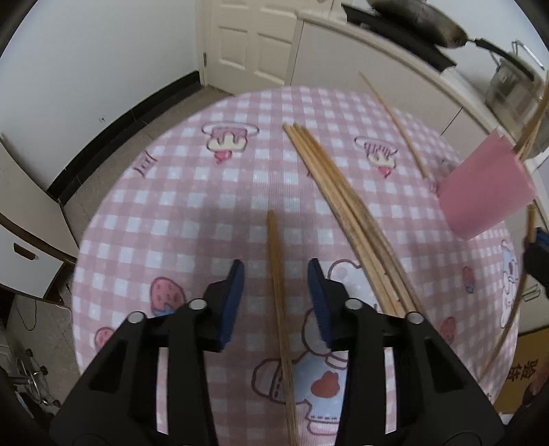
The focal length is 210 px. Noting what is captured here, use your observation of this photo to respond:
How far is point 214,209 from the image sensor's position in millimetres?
148

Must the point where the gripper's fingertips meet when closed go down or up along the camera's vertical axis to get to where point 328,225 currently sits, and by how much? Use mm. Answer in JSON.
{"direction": "up", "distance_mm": 24}

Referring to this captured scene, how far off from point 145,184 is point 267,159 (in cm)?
10.6

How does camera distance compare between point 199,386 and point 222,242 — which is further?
point 222,242

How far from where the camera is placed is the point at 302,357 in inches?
4.32

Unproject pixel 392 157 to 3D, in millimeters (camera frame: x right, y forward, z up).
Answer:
(124, 198, 58)

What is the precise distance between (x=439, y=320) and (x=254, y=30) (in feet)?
4.27

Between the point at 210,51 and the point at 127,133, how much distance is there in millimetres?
774

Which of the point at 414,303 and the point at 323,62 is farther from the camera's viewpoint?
the point at 323,62

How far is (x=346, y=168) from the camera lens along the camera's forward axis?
7.14 inches

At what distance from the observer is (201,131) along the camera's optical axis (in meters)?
0.18

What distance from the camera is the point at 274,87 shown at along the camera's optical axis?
42.76 inches

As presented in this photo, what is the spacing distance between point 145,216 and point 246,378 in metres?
0.13

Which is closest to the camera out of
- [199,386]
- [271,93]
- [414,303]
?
[199,386]

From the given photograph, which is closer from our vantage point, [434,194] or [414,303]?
[414,303]

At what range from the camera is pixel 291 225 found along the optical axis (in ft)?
0.49

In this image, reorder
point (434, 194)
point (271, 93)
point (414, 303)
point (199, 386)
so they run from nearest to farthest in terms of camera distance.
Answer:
point (199, 386), point (414, 303), point (434, 194), point (271, 93)

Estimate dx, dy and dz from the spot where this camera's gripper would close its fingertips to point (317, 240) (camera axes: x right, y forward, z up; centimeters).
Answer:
(2.9, 1.7, 1.5)

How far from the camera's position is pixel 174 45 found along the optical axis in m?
0.94

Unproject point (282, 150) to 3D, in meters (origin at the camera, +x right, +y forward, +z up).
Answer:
(0.006, 0.181, 0.053)

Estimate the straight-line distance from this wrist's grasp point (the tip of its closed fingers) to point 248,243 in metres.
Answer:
0.03

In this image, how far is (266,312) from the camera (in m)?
0.12

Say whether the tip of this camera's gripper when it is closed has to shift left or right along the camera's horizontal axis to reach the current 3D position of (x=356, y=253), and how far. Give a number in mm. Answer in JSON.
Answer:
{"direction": "right", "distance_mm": 59}

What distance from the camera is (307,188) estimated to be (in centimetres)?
16.6

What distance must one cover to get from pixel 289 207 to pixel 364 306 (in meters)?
0.10

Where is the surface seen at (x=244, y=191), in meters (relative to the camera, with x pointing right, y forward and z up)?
(-0.024, 0.158, 0.015)

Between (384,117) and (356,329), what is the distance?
0.861ft
